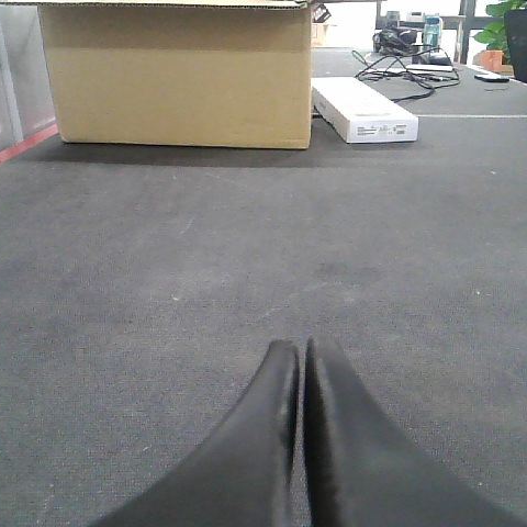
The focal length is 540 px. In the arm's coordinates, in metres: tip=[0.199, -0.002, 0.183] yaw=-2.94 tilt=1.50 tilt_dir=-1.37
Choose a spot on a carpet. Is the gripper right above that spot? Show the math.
Carpet: pixel (460, 276)
Spot straight below the gripper: below the picture
Offset right in the picture ~ 0.164 m
Offset up in the picture ~ 0.374 m
Picture right, in the arm's axes = (cos(yaw), sin(yaw)) = (cos(-2.94), sin(-2.94)) = (-0.980, -0.200)
Picture up, in the arm's axes = (-sin(yaw), cos(yaw)) = (0.200, -0.980)
Move = offset right * picture right + offset up * picture up = 0.164 * (-0.980, -0.200) + 0.374 * (0.200, -0.980) = (-0.086, -0.399) m
Target = tip + move = (0.199, -0.002) + (-0.086, -0.399) = (0.113, -0.401) m
Length of the move = sqrt((-0.086)**2 + (-0.399)**2) = 0.408 m
Lined up (within 0.02 m)? 0.408 >= 0.02, so no
